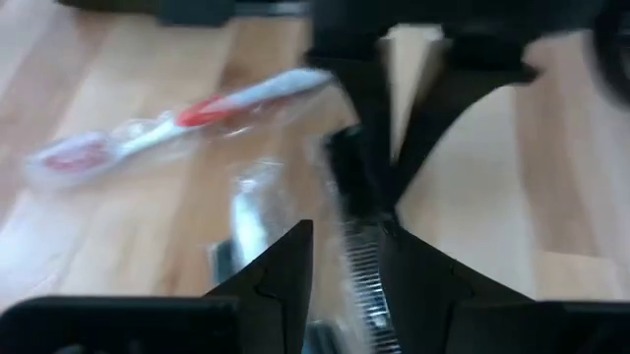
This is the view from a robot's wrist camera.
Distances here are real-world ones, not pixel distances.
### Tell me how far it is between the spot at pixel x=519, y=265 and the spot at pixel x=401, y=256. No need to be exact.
10 cm.

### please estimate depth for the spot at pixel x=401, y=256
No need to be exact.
8 cm.

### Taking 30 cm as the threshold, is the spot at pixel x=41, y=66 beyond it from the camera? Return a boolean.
False

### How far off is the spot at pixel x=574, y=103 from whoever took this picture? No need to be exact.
18 cm.

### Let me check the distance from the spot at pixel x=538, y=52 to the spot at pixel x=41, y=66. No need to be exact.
32 cm.

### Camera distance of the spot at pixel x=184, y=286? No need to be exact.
15 cm.

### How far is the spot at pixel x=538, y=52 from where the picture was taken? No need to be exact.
20 cm.

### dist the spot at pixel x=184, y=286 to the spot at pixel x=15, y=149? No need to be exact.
13 cm.

